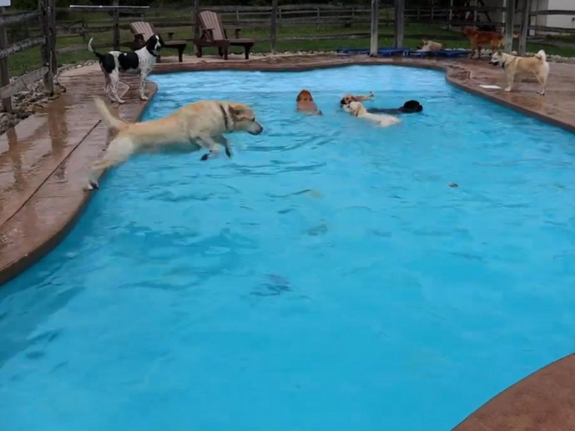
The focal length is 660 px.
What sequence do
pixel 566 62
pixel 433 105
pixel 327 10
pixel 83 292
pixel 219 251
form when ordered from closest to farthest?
pixel 83 292 → pixel 219 251 → pixel 433 105 → pixel 566 62 → pixel 327 10

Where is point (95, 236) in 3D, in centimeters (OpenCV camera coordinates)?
(-161, 18, 553)

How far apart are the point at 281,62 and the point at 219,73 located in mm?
1990

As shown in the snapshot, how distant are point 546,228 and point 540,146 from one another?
2.90 metres

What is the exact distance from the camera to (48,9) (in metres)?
11.4

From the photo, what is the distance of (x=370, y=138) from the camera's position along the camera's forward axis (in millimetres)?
9151

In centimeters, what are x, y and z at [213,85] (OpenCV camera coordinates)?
(-153, -271, 1374)

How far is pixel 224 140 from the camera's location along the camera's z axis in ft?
18.9

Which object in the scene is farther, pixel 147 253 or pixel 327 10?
pixel 327 10

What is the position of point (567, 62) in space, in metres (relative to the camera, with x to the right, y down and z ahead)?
(7.04, -3.85, 16.56)

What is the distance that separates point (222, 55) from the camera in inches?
690

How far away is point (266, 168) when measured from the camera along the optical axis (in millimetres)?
7868

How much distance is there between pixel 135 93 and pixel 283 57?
7.03m

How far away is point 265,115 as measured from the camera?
10.7 metres

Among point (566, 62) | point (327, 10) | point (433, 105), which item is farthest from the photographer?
point (327, 10)

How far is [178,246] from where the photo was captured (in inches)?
217

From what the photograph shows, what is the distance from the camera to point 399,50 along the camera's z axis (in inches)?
731

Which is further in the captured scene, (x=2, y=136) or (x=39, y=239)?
(x=2, y=136)

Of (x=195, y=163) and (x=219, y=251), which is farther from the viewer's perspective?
(x=195, y=163)

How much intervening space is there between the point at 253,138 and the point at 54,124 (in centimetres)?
264

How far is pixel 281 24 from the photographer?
2156 centimetres

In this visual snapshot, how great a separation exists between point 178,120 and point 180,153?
35 centimetres

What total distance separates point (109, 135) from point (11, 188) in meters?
2.18
